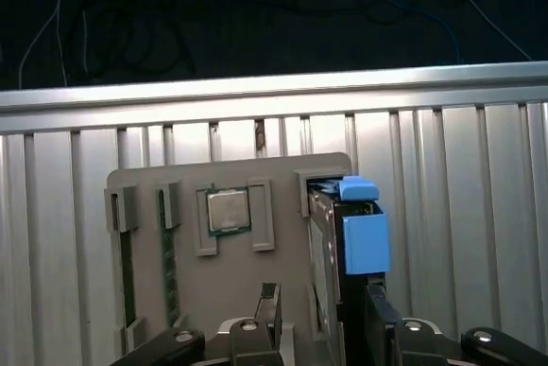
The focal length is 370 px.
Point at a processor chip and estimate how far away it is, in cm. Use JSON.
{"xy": [228, 211], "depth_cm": 30.8}
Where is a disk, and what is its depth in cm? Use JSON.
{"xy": [364, 239], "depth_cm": 16.8}
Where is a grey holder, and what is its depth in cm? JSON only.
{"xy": [152, 183], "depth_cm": 31.5}
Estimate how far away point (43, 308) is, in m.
0.315
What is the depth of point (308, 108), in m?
0.332
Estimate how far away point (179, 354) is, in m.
0.097
